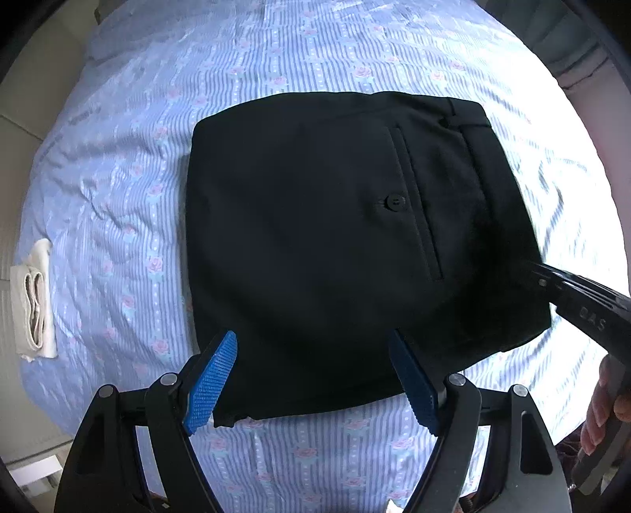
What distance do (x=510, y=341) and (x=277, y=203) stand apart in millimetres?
237

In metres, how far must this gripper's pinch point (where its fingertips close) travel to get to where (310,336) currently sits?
0.049

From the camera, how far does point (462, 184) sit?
174 mm

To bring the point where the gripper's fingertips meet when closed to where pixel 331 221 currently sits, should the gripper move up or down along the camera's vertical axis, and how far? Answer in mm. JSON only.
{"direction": "up", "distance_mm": 71}

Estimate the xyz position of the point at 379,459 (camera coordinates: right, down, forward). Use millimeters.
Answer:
(69, 198, 187)

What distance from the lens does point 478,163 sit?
0.165 metres

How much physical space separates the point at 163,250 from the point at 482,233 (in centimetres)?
30.5

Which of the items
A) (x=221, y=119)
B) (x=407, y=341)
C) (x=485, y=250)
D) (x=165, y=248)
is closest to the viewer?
(x=407, y=341)

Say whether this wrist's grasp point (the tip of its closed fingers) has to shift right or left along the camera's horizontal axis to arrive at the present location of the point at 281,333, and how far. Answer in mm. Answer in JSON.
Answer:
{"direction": "left", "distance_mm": 24}

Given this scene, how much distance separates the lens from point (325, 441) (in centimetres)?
19.6

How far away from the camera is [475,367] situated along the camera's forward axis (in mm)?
183

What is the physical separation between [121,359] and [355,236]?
1.035ft

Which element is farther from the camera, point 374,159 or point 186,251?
point 186,251

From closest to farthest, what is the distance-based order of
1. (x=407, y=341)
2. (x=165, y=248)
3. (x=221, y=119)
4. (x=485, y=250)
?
(x=407, y=341) < (x=485, y=250) < (x=221, y=119) < (x=165, y=248)

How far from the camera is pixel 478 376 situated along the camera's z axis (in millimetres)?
182

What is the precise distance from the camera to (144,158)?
0.233 m

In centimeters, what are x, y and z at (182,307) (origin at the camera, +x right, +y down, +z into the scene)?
(-12.9, 4.0, 21.4)

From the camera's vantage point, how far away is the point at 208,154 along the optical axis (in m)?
0.197

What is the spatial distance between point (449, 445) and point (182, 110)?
371mm

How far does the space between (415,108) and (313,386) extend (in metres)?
0.255

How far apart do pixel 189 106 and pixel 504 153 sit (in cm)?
35.9

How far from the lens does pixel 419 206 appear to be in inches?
7.15

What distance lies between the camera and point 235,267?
0.191 metres

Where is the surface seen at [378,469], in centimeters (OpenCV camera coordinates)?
(6.9, 21.4, 18.4)

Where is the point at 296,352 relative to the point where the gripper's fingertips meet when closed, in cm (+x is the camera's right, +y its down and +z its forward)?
(-1.2, 2.9, 4.5)

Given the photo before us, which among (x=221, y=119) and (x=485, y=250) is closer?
(x=485, y=250)
